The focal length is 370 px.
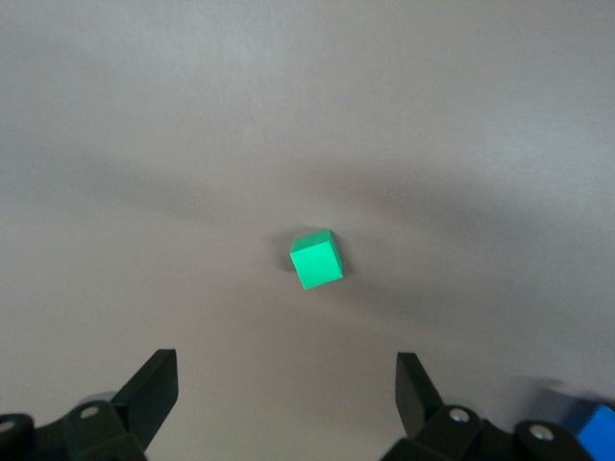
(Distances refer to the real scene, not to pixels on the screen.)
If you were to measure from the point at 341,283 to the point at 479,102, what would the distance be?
0.180m

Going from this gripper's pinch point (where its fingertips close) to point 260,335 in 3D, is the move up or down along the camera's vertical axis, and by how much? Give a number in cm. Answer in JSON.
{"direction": "down", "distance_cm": 3.2}

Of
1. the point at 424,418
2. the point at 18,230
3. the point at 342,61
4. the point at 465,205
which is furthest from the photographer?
the point at 18,230

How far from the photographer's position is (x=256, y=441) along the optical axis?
38.7 centimetres

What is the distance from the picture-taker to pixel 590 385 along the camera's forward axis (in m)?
0.330

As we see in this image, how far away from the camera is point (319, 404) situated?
1.203ft

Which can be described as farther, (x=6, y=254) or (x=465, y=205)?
(x=6, y=254)

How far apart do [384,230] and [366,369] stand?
0.448 ft

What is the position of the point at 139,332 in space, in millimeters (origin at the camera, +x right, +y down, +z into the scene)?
(-164, 95, 356)

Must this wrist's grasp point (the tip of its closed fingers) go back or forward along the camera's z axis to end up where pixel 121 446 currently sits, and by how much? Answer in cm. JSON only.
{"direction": "back", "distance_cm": 8.1}

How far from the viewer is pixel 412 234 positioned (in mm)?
308

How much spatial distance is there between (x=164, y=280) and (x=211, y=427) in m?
0.169

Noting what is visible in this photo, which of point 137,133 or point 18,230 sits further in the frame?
point 18,230

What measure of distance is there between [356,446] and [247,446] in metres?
0.115

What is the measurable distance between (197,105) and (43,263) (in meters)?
0.211

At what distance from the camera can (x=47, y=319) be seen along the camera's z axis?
0.361 meters

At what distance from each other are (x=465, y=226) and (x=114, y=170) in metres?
0.294

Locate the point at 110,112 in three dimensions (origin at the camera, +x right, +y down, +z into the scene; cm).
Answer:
(-16.1, -9.8, 29.6)

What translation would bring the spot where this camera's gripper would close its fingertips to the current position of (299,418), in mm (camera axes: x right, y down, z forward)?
(-1, 123, 210)

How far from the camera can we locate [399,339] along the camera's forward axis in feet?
1.108

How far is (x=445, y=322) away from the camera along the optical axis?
328mm

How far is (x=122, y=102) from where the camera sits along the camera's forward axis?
0.961 feet

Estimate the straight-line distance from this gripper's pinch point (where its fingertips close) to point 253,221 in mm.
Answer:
171

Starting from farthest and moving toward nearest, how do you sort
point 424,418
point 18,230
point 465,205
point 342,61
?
point 18,230
point 465,205
point 342,61
point 424,418

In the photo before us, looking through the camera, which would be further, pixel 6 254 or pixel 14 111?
pixel 6 254

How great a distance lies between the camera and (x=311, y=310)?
0.337 metres

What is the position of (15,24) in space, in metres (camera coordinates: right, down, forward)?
(-0.224, -0.160, 0.283)
